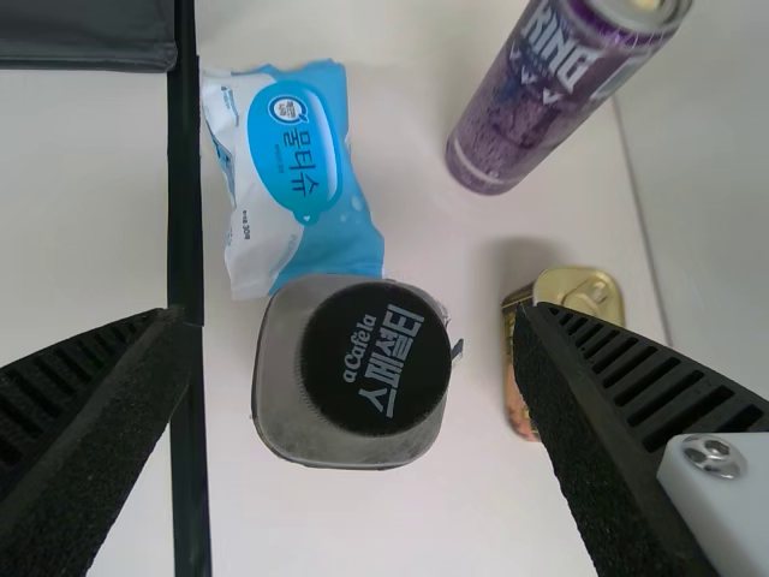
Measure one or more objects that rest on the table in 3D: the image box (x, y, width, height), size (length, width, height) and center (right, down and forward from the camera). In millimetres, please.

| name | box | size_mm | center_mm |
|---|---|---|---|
| blue wet wipes pack | [202, 60, 181, 239] | [123, 80, 58] | [-53, -61, 268] |

